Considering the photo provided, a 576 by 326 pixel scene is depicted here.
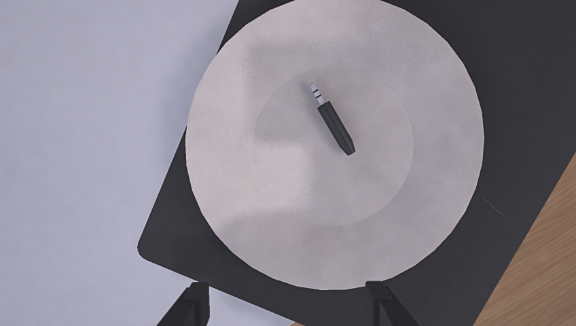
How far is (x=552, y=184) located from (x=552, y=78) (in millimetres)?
67

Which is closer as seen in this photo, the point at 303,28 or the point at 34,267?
the point at 303,28

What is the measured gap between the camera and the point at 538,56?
25.1cm

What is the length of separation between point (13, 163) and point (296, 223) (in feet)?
0.596

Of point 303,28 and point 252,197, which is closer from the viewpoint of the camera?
point 303,28

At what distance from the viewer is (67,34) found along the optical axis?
247 mm

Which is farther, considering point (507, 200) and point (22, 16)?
point (507, 200)

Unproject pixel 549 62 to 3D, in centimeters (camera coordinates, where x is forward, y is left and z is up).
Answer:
(25.2, -15.8, 6.1)

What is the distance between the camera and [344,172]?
25.9 cm

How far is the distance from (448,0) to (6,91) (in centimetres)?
27.1

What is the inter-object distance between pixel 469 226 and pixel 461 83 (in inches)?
3.71

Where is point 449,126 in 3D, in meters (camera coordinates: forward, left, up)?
(0.247, -0.096, 0.022)

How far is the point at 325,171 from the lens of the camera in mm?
259

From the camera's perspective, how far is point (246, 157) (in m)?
0.255

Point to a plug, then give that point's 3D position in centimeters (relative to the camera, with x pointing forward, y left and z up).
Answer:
[333, 123], at (24.5, -2.7, 2.3)

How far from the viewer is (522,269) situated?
4.098ft

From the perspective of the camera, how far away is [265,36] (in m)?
0.234

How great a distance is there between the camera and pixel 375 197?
26.2 cm

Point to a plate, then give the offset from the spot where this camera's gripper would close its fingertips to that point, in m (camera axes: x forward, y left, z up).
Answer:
(297, 164), offset (0.103, -0.006, 0.050)
